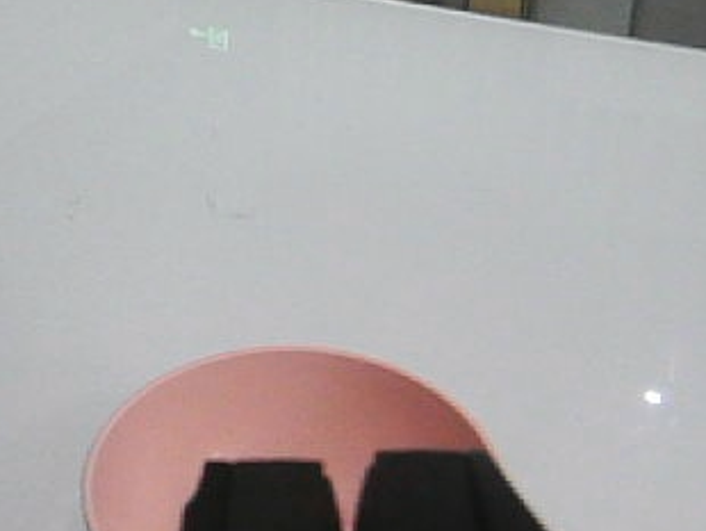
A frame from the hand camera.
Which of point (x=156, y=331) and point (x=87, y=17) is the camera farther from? Point (x=87, y=17)
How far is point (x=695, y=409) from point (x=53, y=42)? 0.537 metres
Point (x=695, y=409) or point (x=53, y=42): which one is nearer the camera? Point (x=695, y=409)
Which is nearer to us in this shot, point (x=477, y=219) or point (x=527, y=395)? Point (x=527, y=395)
